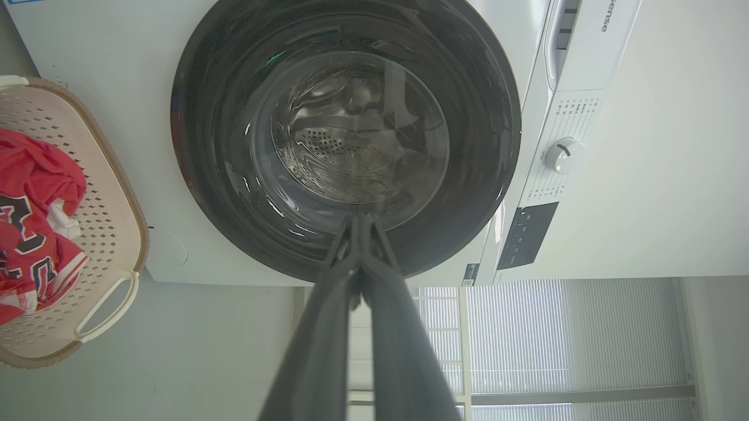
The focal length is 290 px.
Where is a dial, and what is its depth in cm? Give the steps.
Pixel: (565, 154)
Edge pixels: (556, 172), (574, 138)
Apparent size = √((574 - 556)² + (172 - 138)²) = 38 px
Actual size ≈ 5.6 cm
Distance from the camera = focal length · actual size / apparent size = 290 · 5.6 / 38 = 42.7 cm
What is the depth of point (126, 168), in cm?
47.0
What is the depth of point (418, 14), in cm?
31.9
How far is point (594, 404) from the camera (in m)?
1.437
